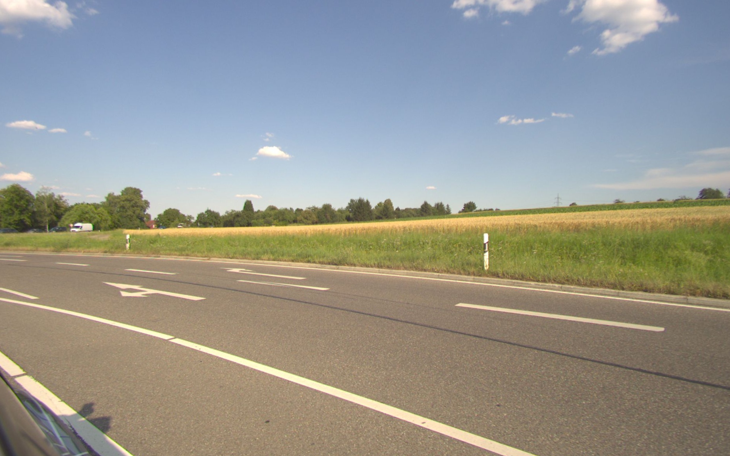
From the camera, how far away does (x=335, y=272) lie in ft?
39.3

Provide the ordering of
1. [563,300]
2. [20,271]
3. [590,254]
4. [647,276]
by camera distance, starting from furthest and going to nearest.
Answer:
[20,271] > [590,254] > [647,276] > [563,300]

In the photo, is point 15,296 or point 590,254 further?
point 590,254

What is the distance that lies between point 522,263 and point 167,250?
56.8 feet

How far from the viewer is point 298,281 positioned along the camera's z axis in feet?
32.8

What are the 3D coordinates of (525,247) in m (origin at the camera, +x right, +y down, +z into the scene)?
(5.07, 0.59, 12.41)

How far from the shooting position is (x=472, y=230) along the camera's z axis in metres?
19.7

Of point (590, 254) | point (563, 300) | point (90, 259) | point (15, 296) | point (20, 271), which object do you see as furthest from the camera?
point (90, 259)

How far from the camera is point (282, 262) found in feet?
47.3

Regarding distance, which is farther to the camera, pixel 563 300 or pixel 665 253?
pixel 665 253

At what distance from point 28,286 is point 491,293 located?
465 inches

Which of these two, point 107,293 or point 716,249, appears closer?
point 107,293

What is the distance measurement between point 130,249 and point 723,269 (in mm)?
24600

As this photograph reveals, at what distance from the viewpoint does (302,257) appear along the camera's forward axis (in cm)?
1406

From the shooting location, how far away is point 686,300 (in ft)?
21.6

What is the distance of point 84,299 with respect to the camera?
822 cm

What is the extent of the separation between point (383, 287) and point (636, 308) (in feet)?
15.5

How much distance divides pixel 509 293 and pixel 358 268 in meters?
5.25

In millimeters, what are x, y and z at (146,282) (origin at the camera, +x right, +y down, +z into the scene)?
(-6003, 1468, 10597)

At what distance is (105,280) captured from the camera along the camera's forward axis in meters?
11.4

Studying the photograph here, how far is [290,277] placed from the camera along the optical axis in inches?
431

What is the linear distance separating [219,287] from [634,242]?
11145mm

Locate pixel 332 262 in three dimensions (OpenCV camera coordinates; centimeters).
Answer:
(-110, 110, 1293)
